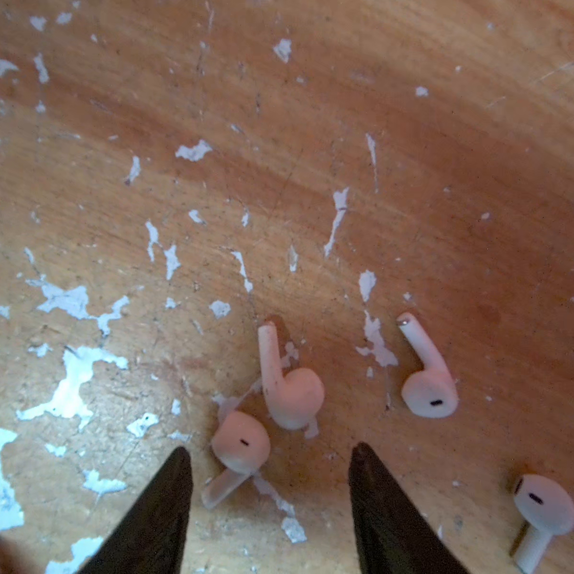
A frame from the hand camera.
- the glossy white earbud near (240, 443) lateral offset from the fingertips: left 0.009 metres
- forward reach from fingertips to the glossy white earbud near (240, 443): 0.007 metres
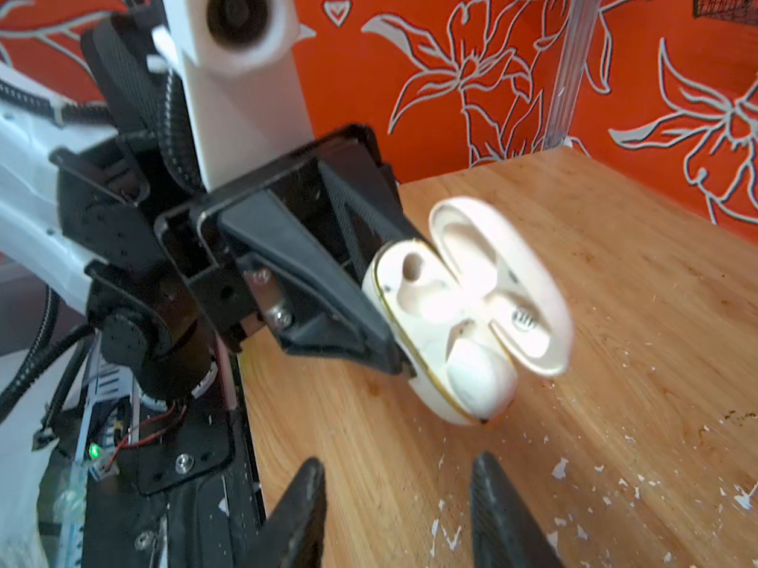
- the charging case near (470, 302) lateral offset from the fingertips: right 0.022 metres
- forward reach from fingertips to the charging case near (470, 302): 0.035 metres
